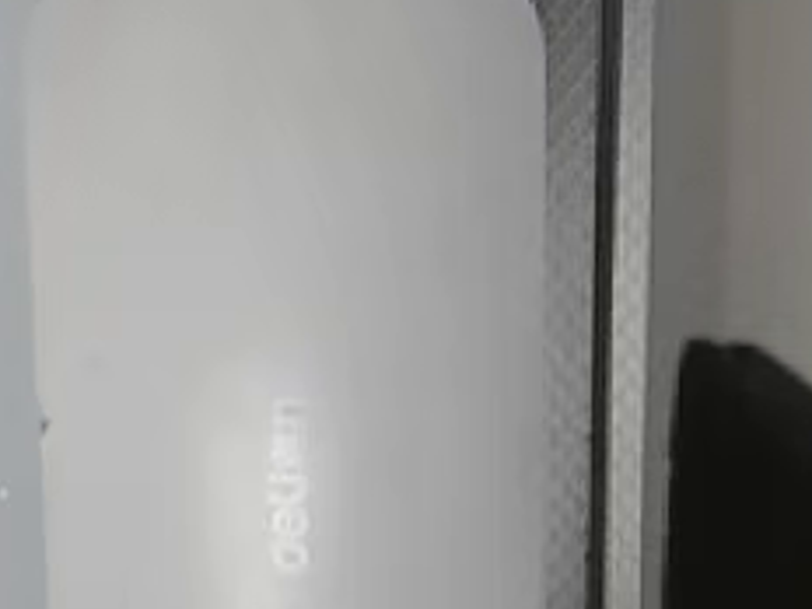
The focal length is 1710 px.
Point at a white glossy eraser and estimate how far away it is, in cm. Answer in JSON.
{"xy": [285, 152], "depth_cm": 22.9}
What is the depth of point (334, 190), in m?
0.229
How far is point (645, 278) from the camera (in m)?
0.243
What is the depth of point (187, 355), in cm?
23.4
